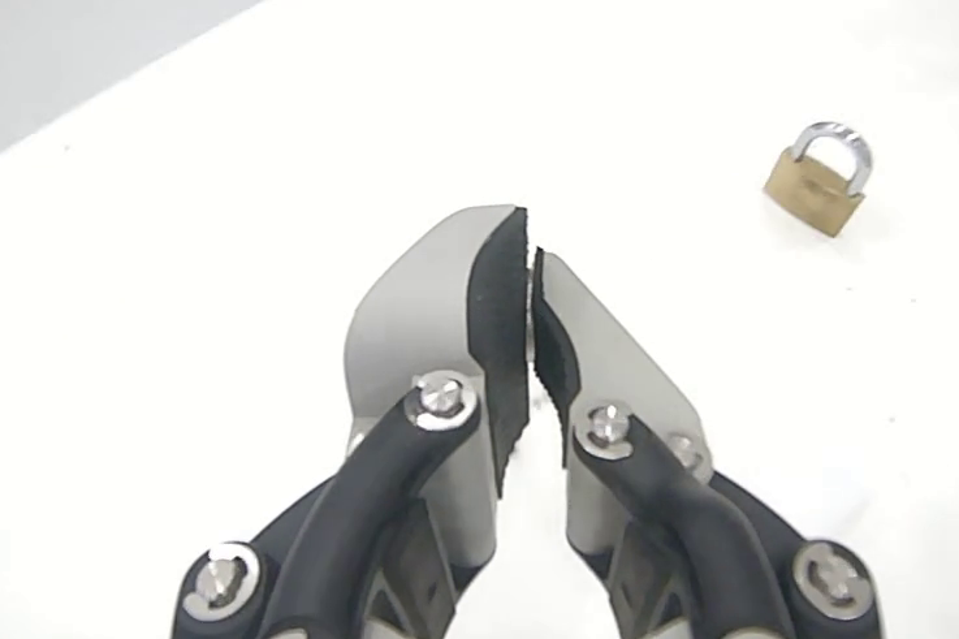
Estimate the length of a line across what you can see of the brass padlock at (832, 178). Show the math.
Actual size ≈ 4.5 cm
Edges: (785, 147), (863, 199)
Apparent size = √((863 - 785)² + (199 - 147)²) = 94 px
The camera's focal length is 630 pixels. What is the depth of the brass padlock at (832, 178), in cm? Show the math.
Distance from the camera = focal length × actual size / apparent size = 630 × 4.5 / 94 = 30.2 cm
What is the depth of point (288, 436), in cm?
28.4
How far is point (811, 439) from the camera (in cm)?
27.6
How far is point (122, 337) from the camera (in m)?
0.308
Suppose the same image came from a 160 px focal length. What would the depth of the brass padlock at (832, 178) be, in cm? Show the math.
Distance from the camera = focal length × actual size / apparent size = 160 × 4.5 / 94 = 7.7 cm
